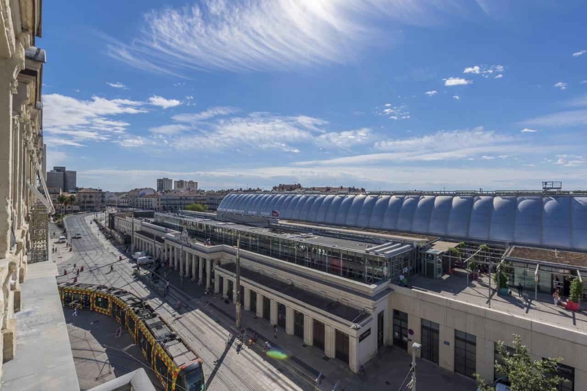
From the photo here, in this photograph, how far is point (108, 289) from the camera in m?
37.8

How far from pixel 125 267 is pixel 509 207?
71376mm

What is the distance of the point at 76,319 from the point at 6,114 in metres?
39.4

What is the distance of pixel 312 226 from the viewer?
5400cm

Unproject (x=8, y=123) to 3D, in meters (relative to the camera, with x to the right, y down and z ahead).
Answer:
(-6.70, -1.68, 6.59)

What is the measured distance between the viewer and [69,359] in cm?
738

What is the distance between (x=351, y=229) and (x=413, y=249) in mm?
21718

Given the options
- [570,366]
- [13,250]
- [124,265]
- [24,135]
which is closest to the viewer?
[13,250]

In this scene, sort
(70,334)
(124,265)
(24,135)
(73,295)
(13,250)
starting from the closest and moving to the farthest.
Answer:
(13,250)
(24,135)
(70,334)
(73,295)
(124,265)

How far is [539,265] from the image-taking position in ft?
88.4

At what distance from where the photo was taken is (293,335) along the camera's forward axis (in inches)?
1210

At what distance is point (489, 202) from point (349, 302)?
1194 inches

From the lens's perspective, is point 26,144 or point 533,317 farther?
point 533,317

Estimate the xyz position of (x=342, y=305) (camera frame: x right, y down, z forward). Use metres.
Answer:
(4.99, 11.09, 28.33)

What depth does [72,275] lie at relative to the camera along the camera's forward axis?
2096 inches

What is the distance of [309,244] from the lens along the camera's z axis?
114 feet

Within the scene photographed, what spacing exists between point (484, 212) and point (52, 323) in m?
49.4

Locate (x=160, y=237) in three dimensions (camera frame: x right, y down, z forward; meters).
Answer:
(-30.31, 9.63, 63.94)

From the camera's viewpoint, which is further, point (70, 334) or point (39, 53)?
point (70, 334)

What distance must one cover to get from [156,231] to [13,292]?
60279 mm

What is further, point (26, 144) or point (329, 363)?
point (329, 363)

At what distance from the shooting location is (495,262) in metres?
34.9

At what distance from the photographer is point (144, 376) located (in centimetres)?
619
